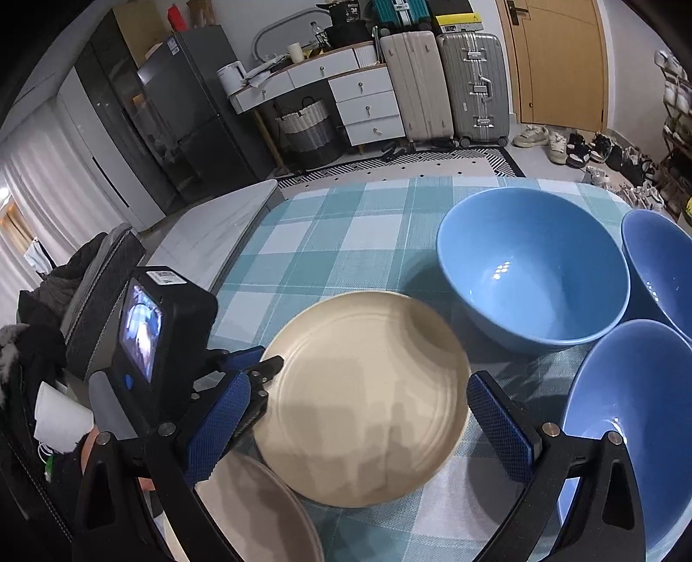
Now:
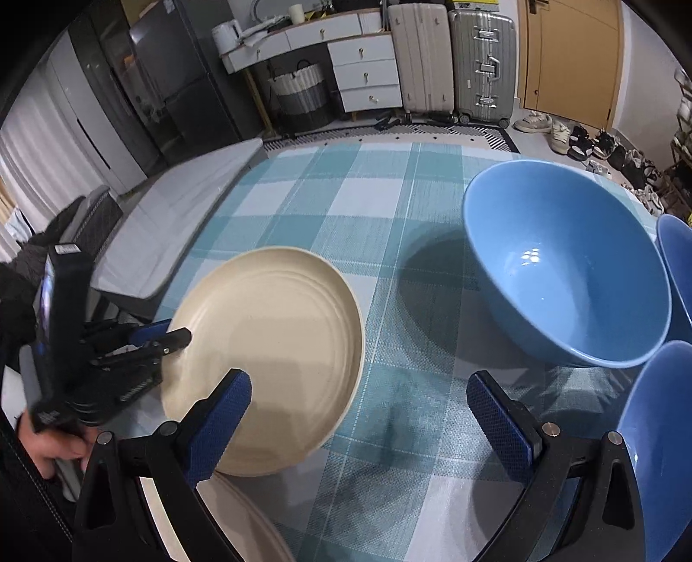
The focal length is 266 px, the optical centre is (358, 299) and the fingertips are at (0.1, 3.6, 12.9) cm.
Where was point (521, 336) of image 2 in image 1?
[500, 338]
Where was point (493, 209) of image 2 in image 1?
[466, 235]
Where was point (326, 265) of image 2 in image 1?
[341, 291]
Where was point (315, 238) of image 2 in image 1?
[331, 270]
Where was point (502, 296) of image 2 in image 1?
[475, 310]
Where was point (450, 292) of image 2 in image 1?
[442, 307]
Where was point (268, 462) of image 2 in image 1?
[294, 460]
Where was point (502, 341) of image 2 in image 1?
[487, 342]
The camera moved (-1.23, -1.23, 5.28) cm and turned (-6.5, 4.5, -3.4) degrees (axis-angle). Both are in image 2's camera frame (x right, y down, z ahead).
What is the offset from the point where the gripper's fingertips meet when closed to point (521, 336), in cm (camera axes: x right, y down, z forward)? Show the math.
Same point in image 1: (500, 338)
Lens distortion: too large to triangulate
Estimated depth ≈ 12.6 cm
Right of the camera ≈ 9.0 cm
Down from the camera ≈ 2.0 cm
Offset = (right, down, depth) - fingertips = (9.0, 2.0, 12.6) - (0.1, 3.6, 12.9) = (8.9, -1.6, -0.3) cm
Between the fingers? no
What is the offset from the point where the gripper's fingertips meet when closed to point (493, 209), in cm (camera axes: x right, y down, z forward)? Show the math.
Same point in image 1: (466, 235)
Lens distortion: too large to triangulate
Estimated depth ≈ 16.4 cm
Right of the camera ≈ 9.6 cm
Down from the camera ≈ -6.4 cm
Offset = (right, down, depth) - fingertips = (9.6, -6.4, 16.4) - (0.1, 3.6, 12.9) = (9.5, -10.0, 3.5) cm
Between the fingers? no
